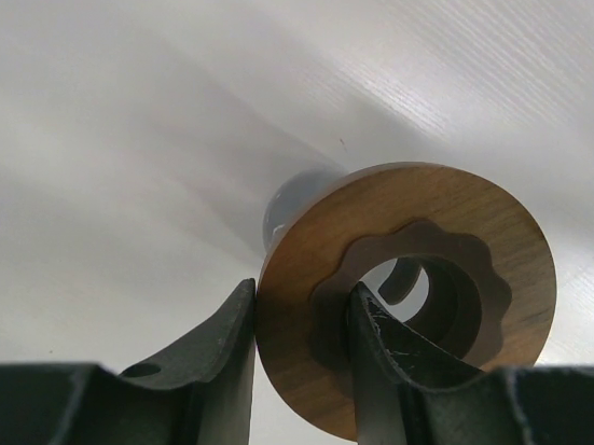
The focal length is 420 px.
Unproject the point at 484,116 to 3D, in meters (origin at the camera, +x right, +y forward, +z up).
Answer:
(0.143, 0.319, 0.081)

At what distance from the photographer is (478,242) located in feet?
0.422

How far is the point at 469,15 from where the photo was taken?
1.007ft

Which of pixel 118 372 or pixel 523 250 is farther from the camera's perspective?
pixel 118 372

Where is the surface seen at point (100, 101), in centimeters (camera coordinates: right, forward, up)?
(-12.9, 28.3, 7.9)

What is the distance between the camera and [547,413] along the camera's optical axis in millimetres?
32

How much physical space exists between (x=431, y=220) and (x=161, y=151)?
21.8 centimetres

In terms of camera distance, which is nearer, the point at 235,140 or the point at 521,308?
the point at 521,308

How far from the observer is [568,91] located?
12.81 inches

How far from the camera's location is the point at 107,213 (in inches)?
11.53

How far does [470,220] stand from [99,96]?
9.97 inches

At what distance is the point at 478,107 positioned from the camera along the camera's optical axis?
1.041 feet

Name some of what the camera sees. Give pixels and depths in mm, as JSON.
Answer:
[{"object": "round brown wooden dripper collar", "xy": [528, 269], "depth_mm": 132}]

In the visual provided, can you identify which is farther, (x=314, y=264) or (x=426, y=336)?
(x=426, y=336)

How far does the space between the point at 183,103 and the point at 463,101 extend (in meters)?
0.203

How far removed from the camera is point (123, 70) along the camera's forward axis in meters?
0.282

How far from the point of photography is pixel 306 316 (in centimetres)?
13.2

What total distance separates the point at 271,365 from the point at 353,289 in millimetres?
37
